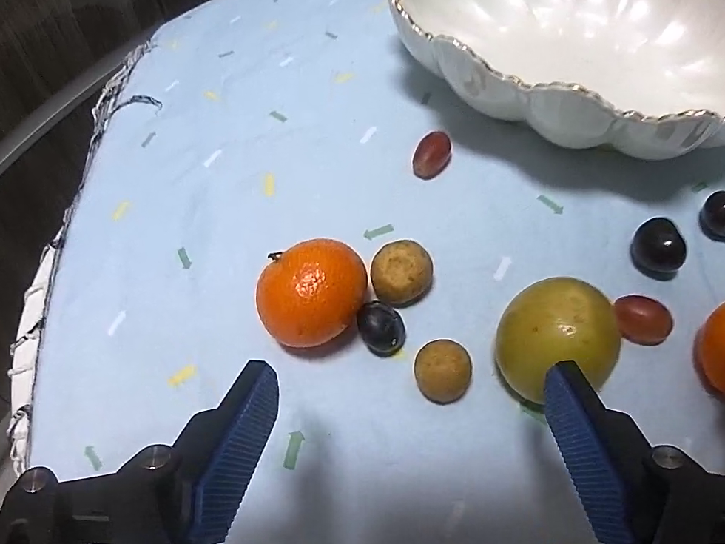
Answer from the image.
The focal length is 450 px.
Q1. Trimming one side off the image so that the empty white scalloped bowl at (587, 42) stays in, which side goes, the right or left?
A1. left

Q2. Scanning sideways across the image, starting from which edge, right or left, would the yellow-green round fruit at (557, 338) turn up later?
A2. left

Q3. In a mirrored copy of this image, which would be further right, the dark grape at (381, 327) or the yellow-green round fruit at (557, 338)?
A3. the dark grape

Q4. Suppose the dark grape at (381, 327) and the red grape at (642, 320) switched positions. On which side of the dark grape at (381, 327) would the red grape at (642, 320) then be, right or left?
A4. left

